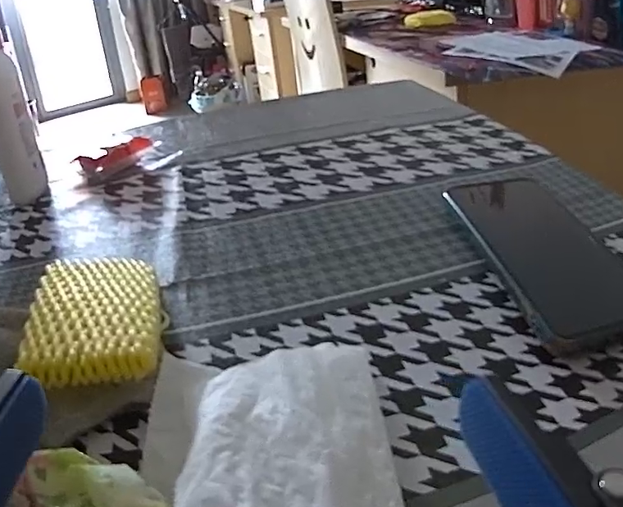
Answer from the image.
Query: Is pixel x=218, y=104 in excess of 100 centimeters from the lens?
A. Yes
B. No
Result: A
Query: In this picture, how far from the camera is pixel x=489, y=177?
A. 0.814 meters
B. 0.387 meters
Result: B
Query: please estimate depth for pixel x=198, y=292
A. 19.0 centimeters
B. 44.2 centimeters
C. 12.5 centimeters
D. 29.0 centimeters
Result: D
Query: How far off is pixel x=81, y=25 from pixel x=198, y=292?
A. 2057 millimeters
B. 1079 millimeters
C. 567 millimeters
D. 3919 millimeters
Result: D
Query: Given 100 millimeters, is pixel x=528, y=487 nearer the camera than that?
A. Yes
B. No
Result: A
